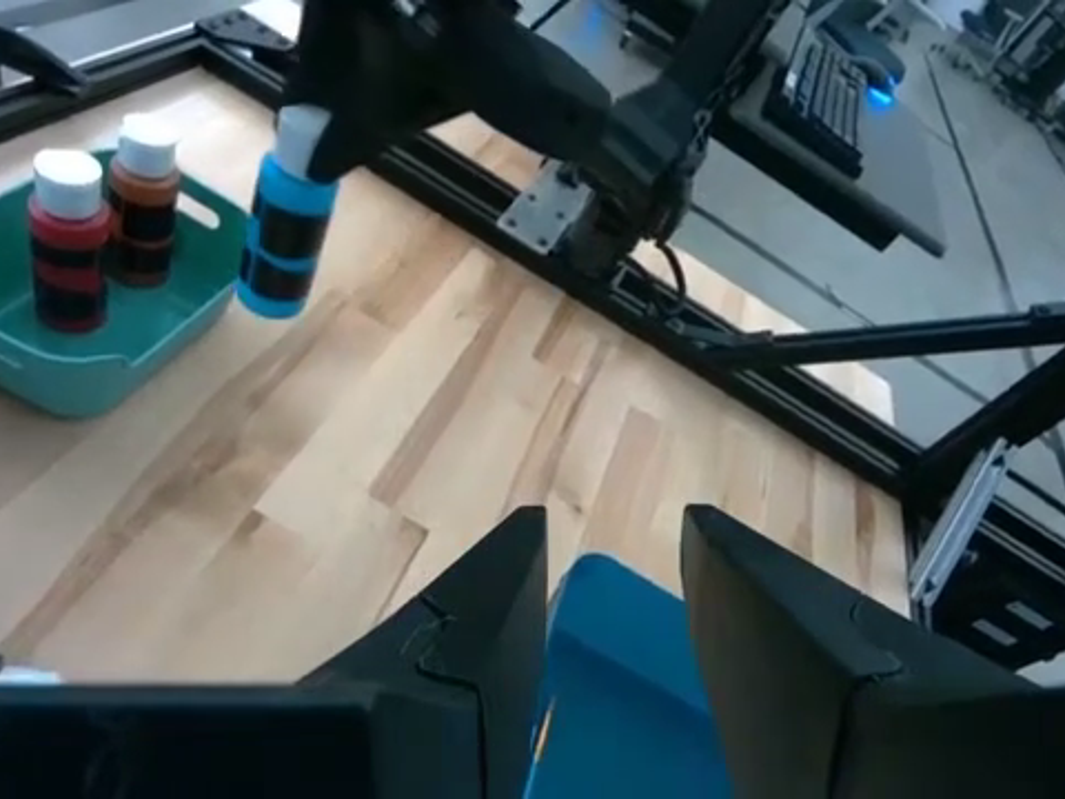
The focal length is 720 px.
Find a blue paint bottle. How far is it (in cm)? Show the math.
Pixel: (293, 200)
Endpoints: (254, 204), (328, 220)
Size in the image = √((328 − 254)² + (220 − 204)²) = 76 px
Real size ≈ 3.1 cm
Depth = focal length × real size / size in the image = 720 × 3.1 / 76 = 29.4 cm
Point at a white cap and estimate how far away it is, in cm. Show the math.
Pixel: (67, 167)
Endpoints: (67, 152), (67, 218)
Size in the image = 218 − 152 = 66 px
Real size ≈ 3.1 cm
Depth = focal length × real size / size in the image = 720 × 3.1 / 66 = 33.8 cm
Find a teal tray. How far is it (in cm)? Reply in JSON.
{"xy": [72, 373], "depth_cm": 33.0}
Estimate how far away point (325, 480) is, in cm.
41.0
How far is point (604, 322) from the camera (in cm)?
62.4
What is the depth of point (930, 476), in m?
0.636
